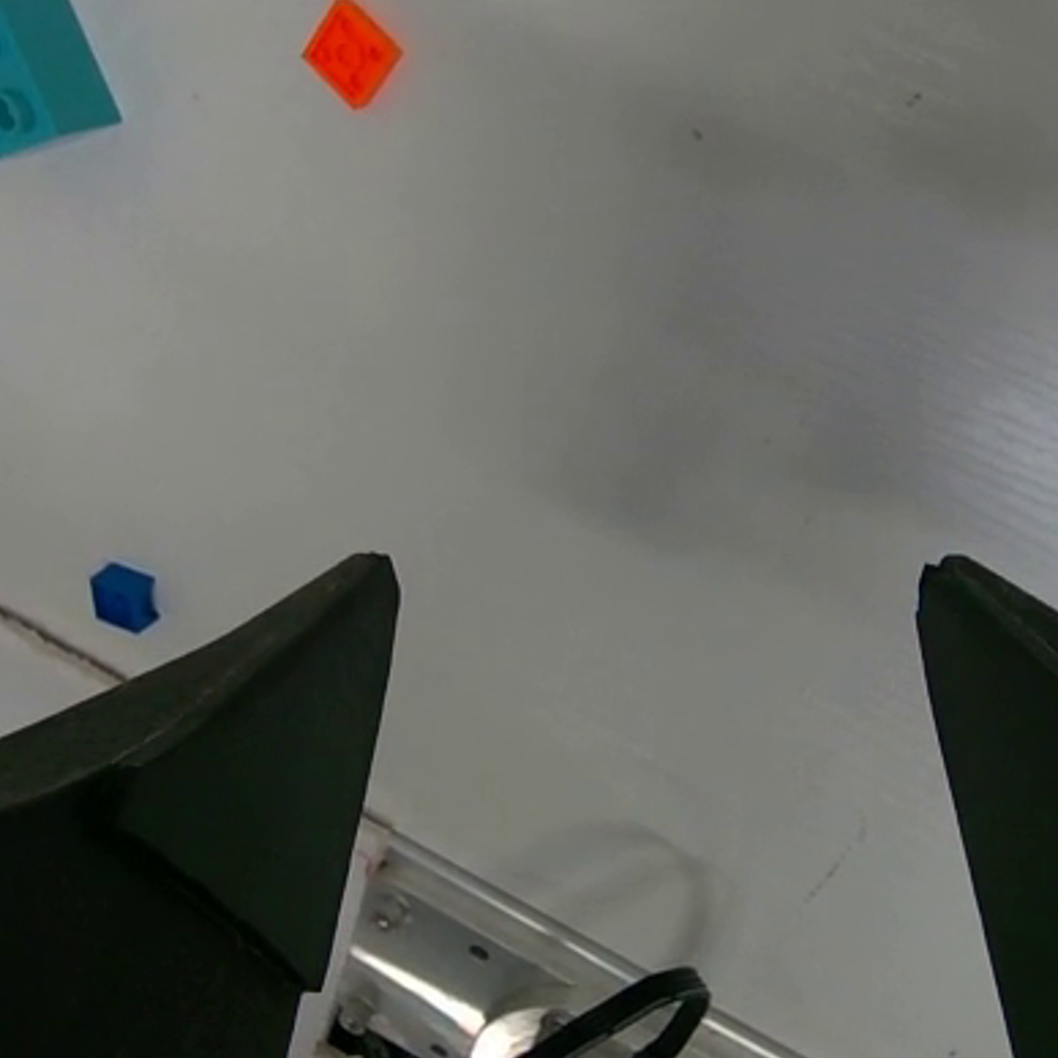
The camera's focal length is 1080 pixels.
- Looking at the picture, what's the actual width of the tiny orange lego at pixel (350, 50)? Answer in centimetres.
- About 1.8 cm
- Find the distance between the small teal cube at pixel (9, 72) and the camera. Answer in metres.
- About 0.230 m
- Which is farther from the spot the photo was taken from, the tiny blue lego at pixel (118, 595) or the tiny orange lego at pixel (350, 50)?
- The tiny blue lego
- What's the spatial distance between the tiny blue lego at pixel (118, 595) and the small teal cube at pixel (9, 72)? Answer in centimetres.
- About 15.3 cm
